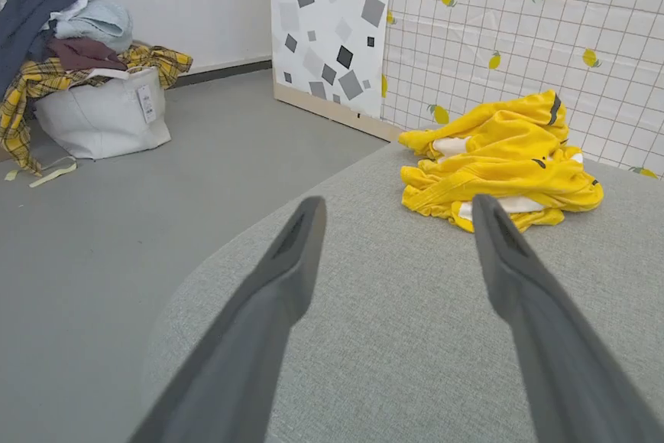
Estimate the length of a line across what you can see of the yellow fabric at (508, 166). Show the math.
Actual size ≈ 17.4 cm
Edge pixels: (405, 187), (580, 152)
Size in the image = √((580 − 405)² + (187 − 152)²) = 178 px
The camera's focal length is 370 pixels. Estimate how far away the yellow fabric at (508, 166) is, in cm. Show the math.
Depth = focal length × actual size / size in the image = 370 × 17.4 / 178 = 36.2 cm
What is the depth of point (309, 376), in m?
0.234
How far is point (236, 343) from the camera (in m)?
0.065
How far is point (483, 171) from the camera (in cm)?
33.5
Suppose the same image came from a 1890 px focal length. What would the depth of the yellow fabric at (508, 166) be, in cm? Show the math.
Depth = focal length × actual size / size in the image = 1890 × 17.4 / 178 = 184.8 cm
